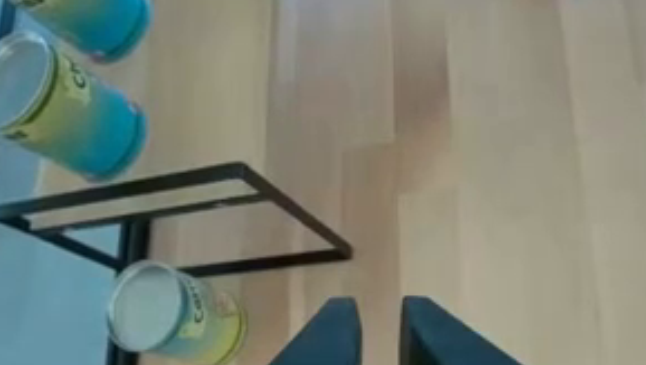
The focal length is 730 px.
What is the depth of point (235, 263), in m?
0.624
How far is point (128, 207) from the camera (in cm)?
49.7
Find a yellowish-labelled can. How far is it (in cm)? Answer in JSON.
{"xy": [175, 319], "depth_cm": 52.0}
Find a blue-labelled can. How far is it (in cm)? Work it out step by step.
Location: (36, 99)
Edges: (36, 151), (79, 65)
Span in the image = sqrt((79 - 36)^2 + (151 - 65)^2) = 96 px
Real span ≈ 6.2 cm
Depth = focal length * real span / span in the image = 730 * 6.2 / 96 = 47.1 cm
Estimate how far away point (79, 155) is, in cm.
49.1
